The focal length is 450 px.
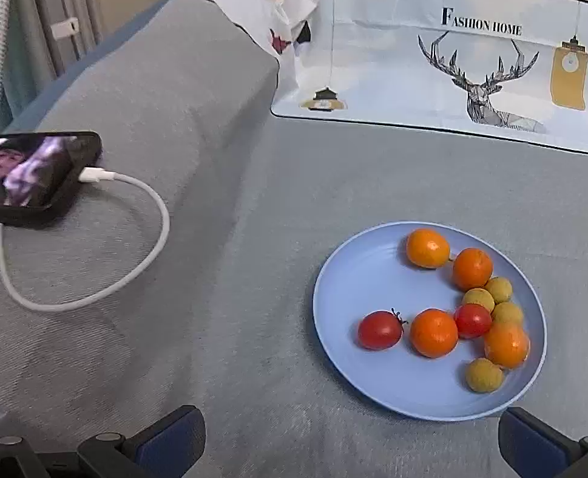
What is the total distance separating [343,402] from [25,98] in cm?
78.6

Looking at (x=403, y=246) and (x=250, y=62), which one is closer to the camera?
(x=403, y=246)

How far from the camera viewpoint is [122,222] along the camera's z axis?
0.266 metres

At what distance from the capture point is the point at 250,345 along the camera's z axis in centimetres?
35.0

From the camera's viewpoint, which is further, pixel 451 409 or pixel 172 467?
pixel 451 409

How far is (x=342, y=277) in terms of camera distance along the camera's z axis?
0.380 m

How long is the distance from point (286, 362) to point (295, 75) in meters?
0.470

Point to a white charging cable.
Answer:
[129,277]

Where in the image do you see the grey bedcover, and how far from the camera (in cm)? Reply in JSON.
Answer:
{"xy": [186, 321], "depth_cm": 33.7}

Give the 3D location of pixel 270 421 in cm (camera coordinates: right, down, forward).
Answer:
(-1.9, 12.8, 30.2)

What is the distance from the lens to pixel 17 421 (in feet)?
0.574

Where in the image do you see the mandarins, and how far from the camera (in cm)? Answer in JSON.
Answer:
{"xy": [472, 268], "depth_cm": 36.6}

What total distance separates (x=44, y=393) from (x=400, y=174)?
1.383 feet

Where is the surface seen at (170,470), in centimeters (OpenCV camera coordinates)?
(-3.6, 6.2, 11.0)

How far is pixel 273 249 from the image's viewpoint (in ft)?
1.390

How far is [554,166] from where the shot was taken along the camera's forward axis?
515 mm

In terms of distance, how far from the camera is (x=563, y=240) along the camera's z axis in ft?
1.395

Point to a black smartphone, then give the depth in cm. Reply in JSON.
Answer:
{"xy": [4, 178], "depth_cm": 24.4}

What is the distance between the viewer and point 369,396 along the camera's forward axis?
0.295 meters

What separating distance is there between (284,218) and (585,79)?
542 mm
